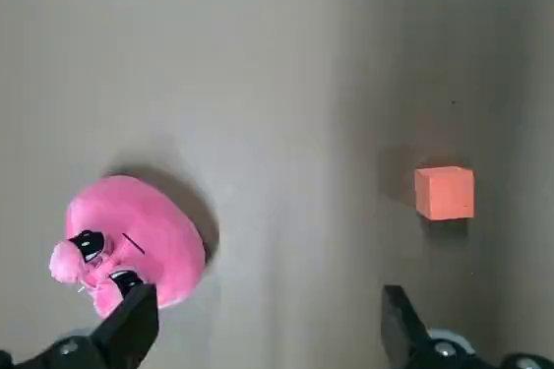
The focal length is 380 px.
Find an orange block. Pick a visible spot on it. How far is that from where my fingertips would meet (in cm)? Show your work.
Where the fingertips would meet: pixel (271, 291), depth ≈ 15.6 cm
Orange block: pixel (444, 189), depth ≈ 50.4 cm
Forward = object depth − fingertip depth = 50.4 − 15.6 = 34.8 cm
Right of the fingertips ≈ 21.0 cm
Down from the fingertips ≈ -2.2 cm
Distance = √(forward² + right² + down²) = √(34.8² + 21.0² + (-2.2)²) = 40.7 cm
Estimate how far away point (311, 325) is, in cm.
59.9
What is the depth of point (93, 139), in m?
0.560
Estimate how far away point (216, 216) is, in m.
0.576
